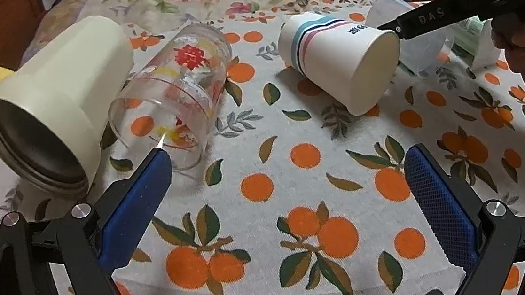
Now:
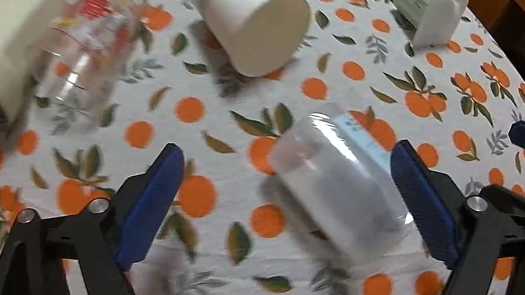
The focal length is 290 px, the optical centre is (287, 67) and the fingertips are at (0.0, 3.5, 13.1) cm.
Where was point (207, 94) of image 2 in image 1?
[318, 138]
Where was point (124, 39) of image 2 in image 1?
[217, 91]
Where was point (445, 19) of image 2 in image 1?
[491, 43]
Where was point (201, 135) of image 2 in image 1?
[325, 178]
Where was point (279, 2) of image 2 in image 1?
[381, 41]
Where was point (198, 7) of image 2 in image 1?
[289, 55]
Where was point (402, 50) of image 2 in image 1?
[465, 75]
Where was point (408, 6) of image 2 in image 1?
[462, 35]
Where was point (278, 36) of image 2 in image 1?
[378, 74]
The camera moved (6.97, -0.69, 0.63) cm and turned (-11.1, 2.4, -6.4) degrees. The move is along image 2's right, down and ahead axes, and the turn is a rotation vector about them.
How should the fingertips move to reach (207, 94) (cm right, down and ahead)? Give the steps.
Match in image 1: (318, 138)
Lens distortion: small
Without the rotation = (318, 138) rotated by (11.1, -2.4, 6.4) degrees = (300, 83)
Shift in x = 300 − 207 = 93 px
Pixels from centre = 300 − 287 = 13 px
Depth = (focal length × move right − pixels from centre × move ahead) ÷ shift = (290 × 6.97 − 13 × 0.63) ÷ 93 = (2021.3 − 8.19) ÷ 93 = 2013.11 ÷ 93 = 21.6 cm
Right of the camera ≈ -6.2 cm
Down from the camera ≈ 2.1 cm
From the fingertips = (right, down, depth) − fingertips = (-6.2, 2.1, 21.6) − (0.0, 3.5, 13.1) = (-6.2, -1.4, 8.5) cm
Between the fingers? no
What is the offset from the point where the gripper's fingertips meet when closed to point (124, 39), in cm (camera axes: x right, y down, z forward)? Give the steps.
Match in image 1: (217, 91)
Lens distortion: too large to triangulate
Estimated depth ≈ 20.0 cm
Right of the camera ≈ -12.8 cm
Down from the camera ≈ -2.2 cm
From the fingertips = (right, down, depth) − fingertips = (-12.8, -2.2, 20.0) − (0.0, 3.5, 13.1) = (-12.8, -5.7, 6.9) cm
Between the fingers? no
